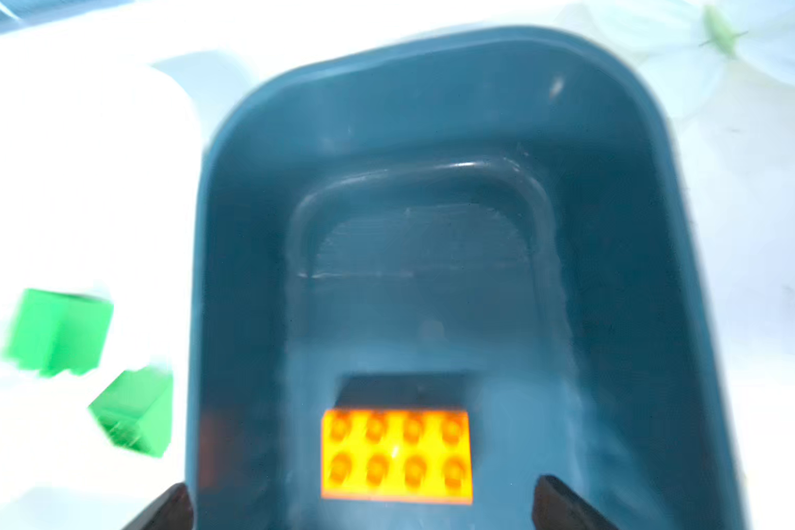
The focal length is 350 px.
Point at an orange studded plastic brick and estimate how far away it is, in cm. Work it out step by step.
Location: (393, 455)
Edge pixels: (322, 455), (470, 457)
Size in the image = √((470 - 322)² + (457 - 455)²) = 148 px
Physical size ≈ 6.3 cm
Distance = focal length × physical size / size in the image = 350 × 6.3 / 148 = 14.9 cm
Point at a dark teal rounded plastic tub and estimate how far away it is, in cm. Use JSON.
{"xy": [445, 247], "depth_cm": 17.8}
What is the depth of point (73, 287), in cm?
22.3
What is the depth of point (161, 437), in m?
0.185
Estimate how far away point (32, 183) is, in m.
0.208
